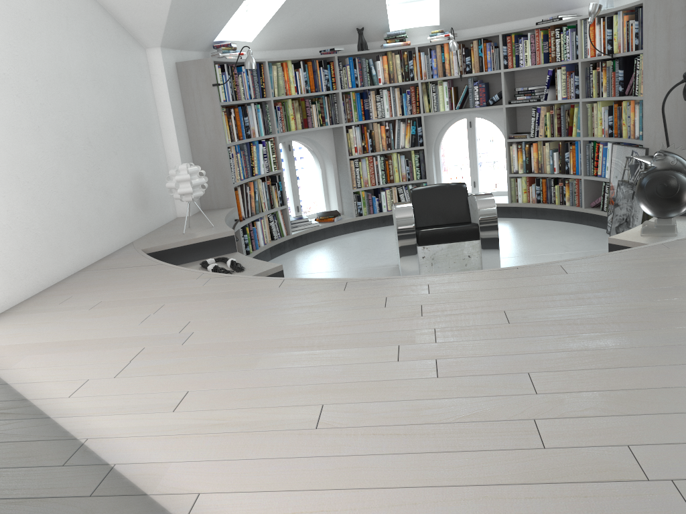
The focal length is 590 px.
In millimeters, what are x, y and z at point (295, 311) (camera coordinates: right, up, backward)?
(-205, -315, -2584)

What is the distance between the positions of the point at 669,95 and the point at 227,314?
424 centimetres

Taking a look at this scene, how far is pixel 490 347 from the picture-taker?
2.01 meters

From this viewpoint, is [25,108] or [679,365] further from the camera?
[25,108]

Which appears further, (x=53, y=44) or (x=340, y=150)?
(x=340, y=150)

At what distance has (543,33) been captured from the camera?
6.12 metres

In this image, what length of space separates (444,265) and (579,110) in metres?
2.35

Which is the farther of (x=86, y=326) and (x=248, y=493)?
(x=86, y=326)

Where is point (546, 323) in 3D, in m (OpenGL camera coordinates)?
(0.74, -0.30, -2.14)

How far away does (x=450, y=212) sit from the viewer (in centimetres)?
524

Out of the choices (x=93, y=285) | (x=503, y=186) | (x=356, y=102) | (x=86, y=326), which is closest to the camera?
(x=86, y=326)

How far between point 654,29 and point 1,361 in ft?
16.7

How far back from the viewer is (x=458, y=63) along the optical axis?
6542 millimetres

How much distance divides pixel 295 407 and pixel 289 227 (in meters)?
4.82

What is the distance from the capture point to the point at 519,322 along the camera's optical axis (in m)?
2.19

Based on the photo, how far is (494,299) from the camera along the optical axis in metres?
2.44

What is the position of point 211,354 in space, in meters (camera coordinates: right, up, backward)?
(-0.50, -0.43, -2.23)

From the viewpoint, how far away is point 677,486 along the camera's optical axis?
125 cm

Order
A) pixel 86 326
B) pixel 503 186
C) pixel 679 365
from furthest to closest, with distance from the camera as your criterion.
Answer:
1. pixel 503 186
2. pixel 86 326
3. pixel 679 365

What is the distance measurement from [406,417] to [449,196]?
383 cm

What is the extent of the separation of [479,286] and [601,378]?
3.06ft

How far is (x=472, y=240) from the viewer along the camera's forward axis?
4.87 meters

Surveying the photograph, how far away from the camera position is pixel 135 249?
424cm
